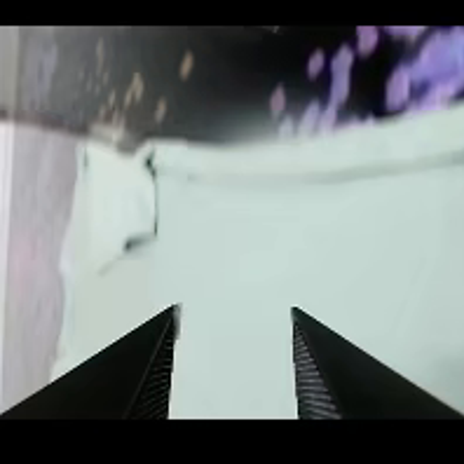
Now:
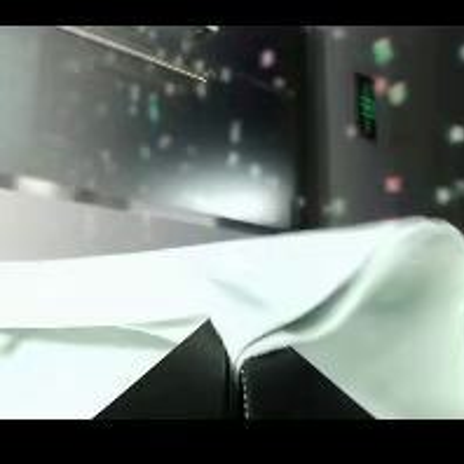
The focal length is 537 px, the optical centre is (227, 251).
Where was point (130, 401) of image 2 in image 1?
on the gripper
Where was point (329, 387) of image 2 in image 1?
on the gripper
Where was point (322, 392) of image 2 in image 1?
on the gripper
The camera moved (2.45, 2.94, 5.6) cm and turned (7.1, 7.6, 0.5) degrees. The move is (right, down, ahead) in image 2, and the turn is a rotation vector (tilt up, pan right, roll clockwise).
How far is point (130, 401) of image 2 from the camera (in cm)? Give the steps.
In image 1: it moves with the camera, so can't triangulate
Estimated depth ~ 14.4 cm
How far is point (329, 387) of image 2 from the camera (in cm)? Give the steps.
In image 1: it moves with the camera, so can't triangulate
Estimated depth ~ 15.4 cm
